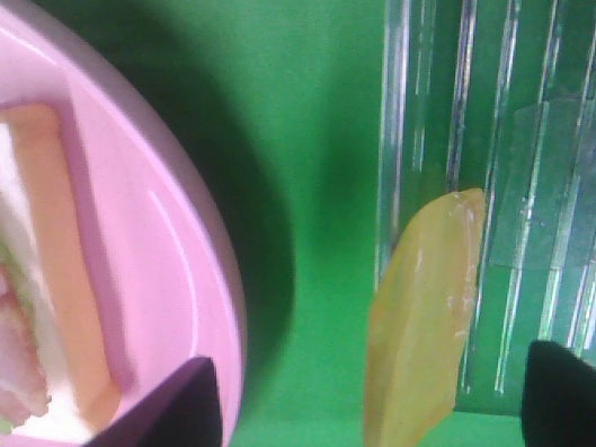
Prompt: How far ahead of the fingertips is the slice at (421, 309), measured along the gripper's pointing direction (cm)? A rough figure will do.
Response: 3 centimetres.

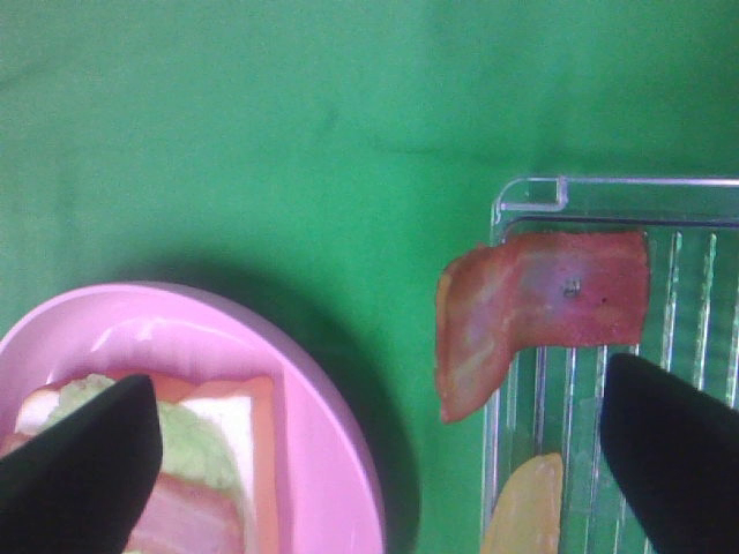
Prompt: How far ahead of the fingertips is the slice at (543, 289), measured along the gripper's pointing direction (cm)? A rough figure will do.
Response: 10 centimetres.

